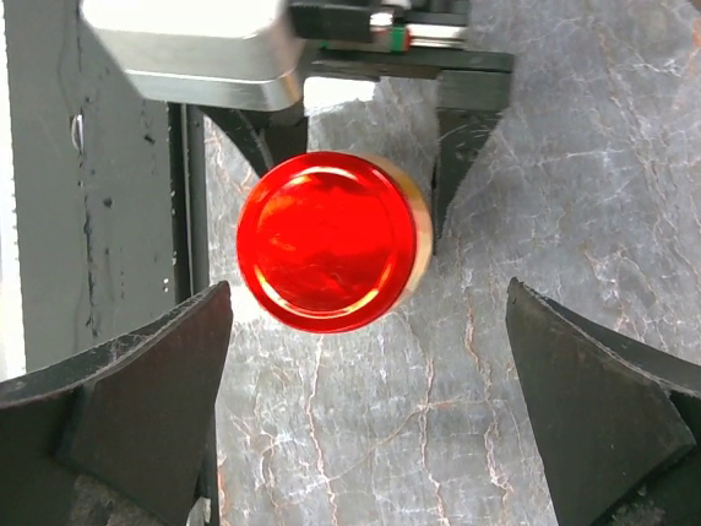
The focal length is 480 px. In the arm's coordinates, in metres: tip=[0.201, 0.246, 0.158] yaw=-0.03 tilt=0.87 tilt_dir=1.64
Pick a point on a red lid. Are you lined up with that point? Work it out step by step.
Red lid: pixel (326, 242)
Where the gripper would land if it went straight down: (373, 296)
Error right in the picture: about -0.016 m
Error up in the picture: about 0.019 m
Picture right, in the arm's axes = (cos(yaw), sin(yaw)) = (cos(-0.03), sin(-0.03)) = (1.000, -0.030)
Picture up, in the arm's axes = (-sin(yaw), cos(yaw)) = (0.030, 1.000)
Move = error right * picture right + error up * picture up = -0.016 * (1.000, -0.030) + 0.019 * (0.030, 1.000) = (-0.015, 0.019) m
Goal = tip + move = (0.201, 0.246) + (-0.015, 0.019) = (0.186, 0.265) m
Distance to move = sqrt((-0.015)^2 + 0.019^2) = 0.024 m
Lined up (within 0.02 m)? 0.024 >= 0.02, so no
